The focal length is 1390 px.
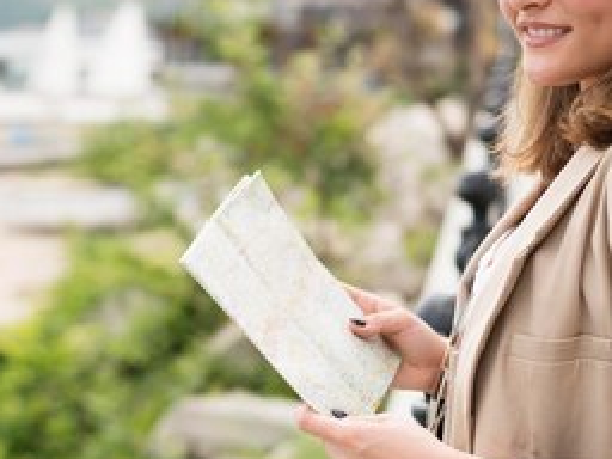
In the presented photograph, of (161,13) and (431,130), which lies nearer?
(431,130)

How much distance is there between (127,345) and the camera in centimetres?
922

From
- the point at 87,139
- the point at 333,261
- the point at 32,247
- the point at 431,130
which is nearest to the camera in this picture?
the point at 333,261

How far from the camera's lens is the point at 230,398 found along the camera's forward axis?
771 cm

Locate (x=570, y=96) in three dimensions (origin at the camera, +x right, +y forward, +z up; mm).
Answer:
(288, 1527, 145)

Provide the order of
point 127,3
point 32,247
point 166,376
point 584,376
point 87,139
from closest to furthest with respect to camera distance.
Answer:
point 584,376 → point 166,376 → point 32,247 → point 87,139 → point 127,3

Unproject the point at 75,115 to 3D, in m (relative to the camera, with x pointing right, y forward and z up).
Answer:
(-5.60, 33.30, 2.75)

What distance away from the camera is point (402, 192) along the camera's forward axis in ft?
42.0

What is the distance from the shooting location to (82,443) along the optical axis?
836 centimetres

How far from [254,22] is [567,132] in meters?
9.80

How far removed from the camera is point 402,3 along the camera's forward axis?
1955cm

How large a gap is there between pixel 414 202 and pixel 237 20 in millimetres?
2832

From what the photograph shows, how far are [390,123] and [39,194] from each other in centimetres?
855

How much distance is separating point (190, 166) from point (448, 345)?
8793mm

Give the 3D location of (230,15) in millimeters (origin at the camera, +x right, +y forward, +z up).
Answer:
(-590, 10792, 1677)

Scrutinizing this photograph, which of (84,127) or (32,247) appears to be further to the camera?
(84,127)

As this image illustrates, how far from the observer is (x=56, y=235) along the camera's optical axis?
20.0 meters

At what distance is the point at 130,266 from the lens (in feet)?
33.4

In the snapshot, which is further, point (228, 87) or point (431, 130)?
point (431, 130)

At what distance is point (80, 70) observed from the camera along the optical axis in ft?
125

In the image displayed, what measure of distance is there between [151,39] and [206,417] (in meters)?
35.7

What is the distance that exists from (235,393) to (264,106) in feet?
10.1

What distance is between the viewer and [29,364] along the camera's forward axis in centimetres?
923
